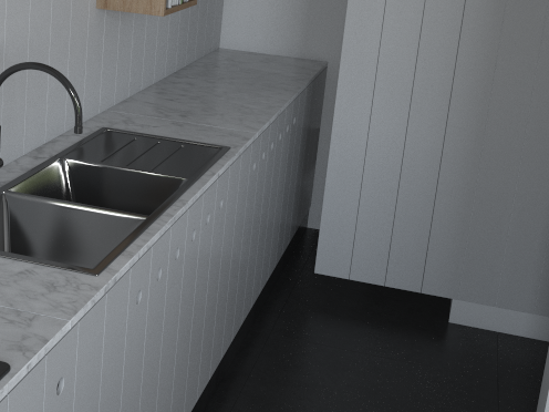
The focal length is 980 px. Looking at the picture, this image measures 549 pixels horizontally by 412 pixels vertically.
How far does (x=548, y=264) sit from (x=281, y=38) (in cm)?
173

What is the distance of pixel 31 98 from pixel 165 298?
2.53 feet

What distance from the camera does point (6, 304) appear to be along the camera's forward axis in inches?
76.2

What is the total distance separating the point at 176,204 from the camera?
8.60ft

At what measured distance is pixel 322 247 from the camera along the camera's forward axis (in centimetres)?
431

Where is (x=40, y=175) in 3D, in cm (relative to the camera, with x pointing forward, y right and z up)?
(277, -67, 9)

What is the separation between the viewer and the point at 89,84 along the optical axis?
10.9 feet

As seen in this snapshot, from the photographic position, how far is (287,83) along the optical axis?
4314 mm

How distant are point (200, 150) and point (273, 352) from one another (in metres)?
1.03

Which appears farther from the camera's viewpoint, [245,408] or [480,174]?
[480,174]

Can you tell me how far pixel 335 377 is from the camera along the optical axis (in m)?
3.71

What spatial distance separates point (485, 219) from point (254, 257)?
101cm

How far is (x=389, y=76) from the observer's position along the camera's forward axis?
4.03 meters

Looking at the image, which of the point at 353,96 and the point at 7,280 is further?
the point at 353,96

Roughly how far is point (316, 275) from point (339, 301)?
0.29 m

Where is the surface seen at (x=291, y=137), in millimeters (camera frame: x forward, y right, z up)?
(4196, 71, 292)

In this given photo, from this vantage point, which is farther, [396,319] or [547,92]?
[396,319]

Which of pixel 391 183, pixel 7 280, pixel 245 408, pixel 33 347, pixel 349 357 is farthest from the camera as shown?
pixel 391 183

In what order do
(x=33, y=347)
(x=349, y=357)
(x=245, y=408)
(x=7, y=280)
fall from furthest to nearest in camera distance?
(x=349, y=357) > (x=245, y=408) > (x=7, y=280) > (x=33, y=347)

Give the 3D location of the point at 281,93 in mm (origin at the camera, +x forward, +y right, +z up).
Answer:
(4102, 29, 472)

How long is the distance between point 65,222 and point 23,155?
1.53 ft

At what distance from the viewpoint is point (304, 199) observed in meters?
4.92

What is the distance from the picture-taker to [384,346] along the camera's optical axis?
13.1ft
